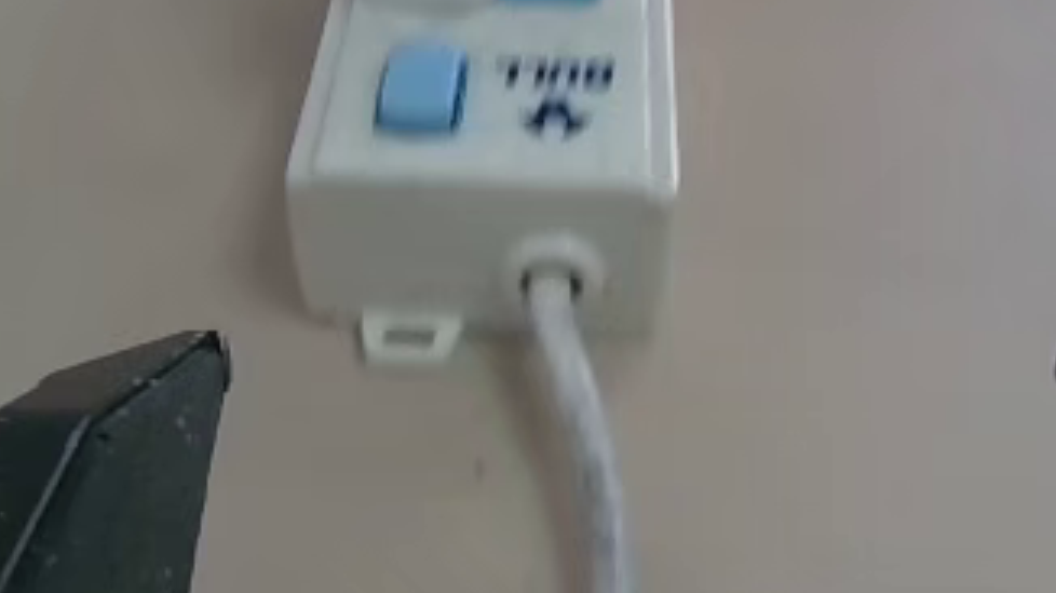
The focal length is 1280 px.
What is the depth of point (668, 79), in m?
0.20
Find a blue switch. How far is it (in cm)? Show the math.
Position in the image: (422, 92)
Edges: (380, 87), (464, 87)
Size in the image = 464 − 380 = 84 px
True size ≈ 1.2 cm
Depth = focal length × true size / size in the image = 1280 × 1.2 / 84 = 18.3 cm
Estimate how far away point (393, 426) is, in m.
0.19
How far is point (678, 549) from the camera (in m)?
0.18
